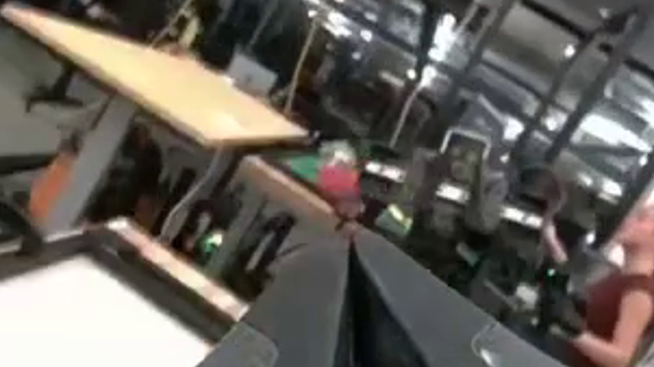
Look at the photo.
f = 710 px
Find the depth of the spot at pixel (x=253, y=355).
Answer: 69 millimetres.
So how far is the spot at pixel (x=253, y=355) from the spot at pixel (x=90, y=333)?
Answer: 716 millimetres.
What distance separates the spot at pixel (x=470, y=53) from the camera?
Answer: 4191 millimetres.
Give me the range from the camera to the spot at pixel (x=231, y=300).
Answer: 1032 millimetres.
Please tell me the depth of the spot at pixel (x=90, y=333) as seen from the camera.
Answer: 728 millimetres.
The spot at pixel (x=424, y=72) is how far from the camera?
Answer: 4235 millimetres.
